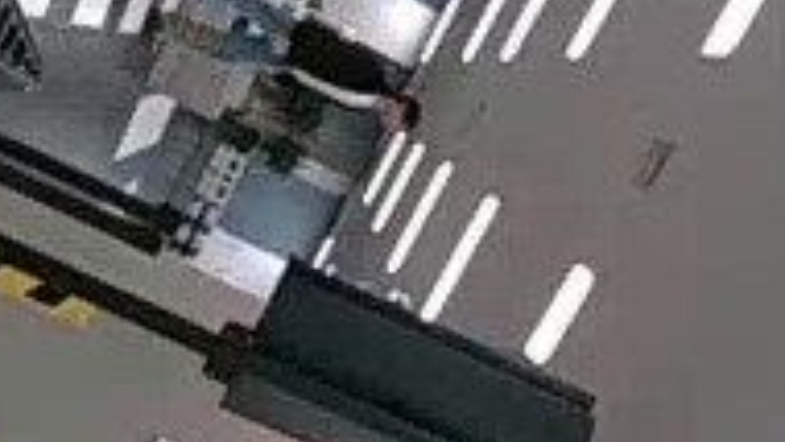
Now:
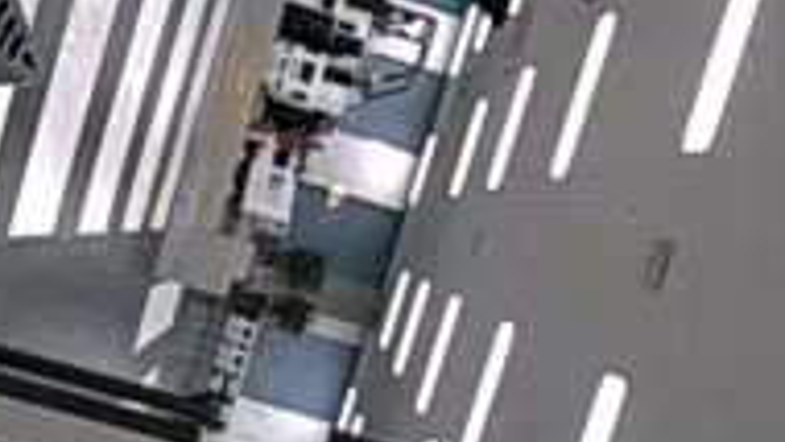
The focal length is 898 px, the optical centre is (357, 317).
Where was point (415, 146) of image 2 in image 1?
[437, 2]
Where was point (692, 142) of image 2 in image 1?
[713, 47]
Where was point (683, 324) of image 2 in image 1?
[663, 227]
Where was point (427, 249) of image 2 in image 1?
[429, 112]
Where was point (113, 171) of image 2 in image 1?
out of view
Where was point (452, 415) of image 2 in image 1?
[421, 278]
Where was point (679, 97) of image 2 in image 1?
out of view
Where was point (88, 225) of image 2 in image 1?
[83, 17]
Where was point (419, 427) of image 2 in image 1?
[387, 283]
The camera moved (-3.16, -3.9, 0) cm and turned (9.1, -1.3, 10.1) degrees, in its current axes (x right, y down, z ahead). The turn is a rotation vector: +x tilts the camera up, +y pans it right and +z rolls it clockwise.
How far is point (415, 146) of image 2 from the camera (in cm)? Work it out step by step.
Same point in image 1: (437, 2)
Lens distortion: small
Corrected for the turn = (437, 2) rotated by (-9.1, 1.3, -10.1) degrees = (412, 144)
Shift in x = 412 - 415 = -3 px, too small to triangulate
Depth ~ 875.7 cm
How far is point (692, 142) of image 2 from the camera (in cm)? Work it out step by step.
Same point in image 1: (713, 47)
Lens distortion: small
Corrected for the turn = (713, 47) rotated by (-9.1, 1.3, -10.1) degrees = (683, 137)
Shift in x = 683 - 692 = -9 px, too small to triangulate
Depth ~ 399.6 cm
